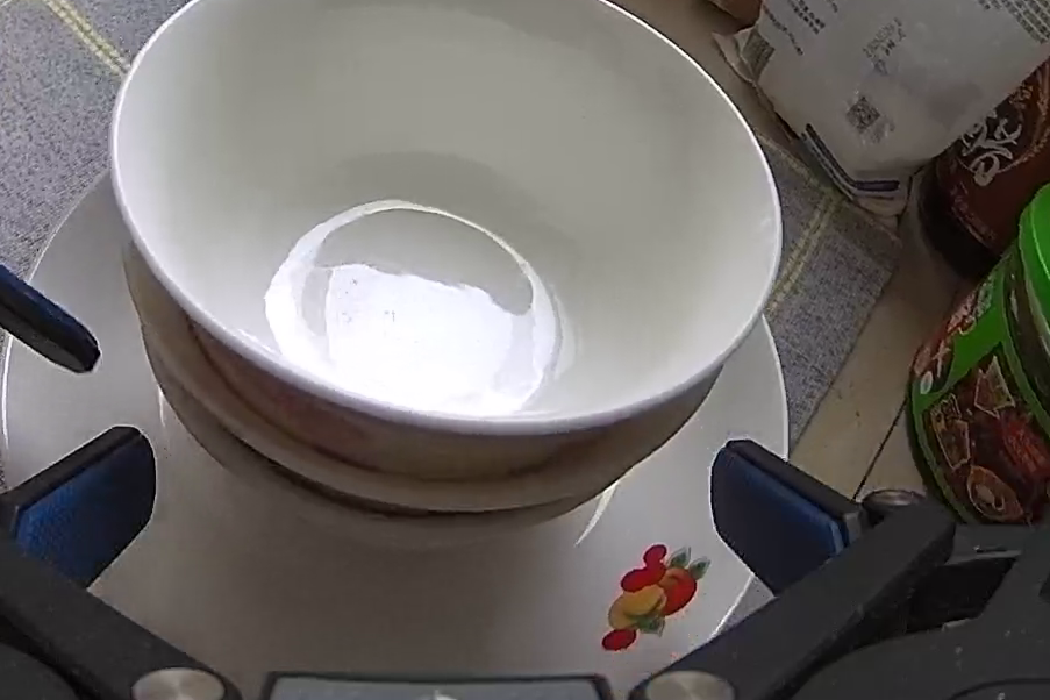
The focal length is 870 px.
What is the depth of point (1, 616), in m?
0.07
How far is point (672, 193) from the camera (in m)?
0.13
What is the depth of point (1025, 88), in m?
0.24
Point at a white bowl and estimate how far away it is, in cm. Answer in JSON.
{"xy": [442, 191], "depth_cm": 15.1}
